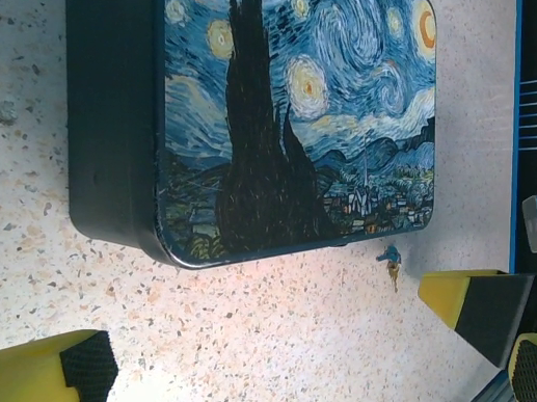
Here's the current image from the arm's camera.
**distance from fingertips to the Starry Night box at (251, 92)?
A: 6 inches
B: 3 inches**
B

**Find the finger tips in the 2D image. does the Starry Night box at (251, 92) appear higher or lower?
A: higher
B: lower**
A

